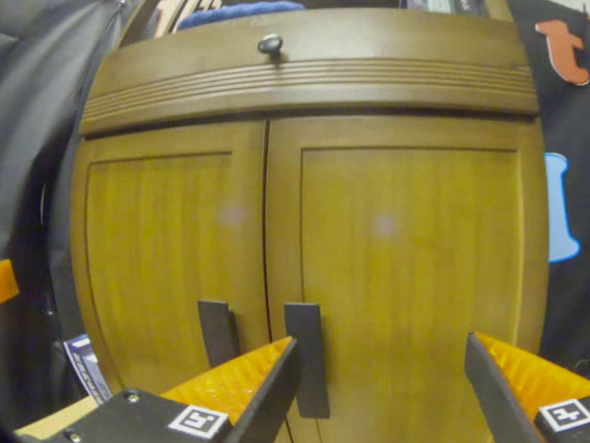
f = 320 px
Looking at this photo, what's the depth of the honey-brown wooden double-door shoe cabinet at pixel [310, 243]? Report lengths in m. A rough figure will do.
0.28
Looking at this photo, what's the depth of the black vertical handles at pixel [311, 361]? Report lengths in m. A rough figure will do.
0.25
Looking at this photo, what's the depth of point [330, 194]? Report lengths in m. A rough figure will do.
0.27
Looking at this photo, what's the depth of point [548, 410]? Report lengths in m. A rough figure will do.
0.06
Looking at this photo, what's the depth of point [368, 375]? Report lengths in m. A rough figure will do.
0.26
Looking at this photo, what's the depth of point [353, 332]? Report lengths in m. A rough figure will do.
0.27
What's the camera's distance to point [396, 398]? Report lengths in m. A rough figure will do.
0.26
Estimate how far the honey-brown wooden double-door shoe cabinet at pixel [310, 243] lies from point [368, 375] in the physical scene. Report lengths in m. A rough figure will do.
0.16
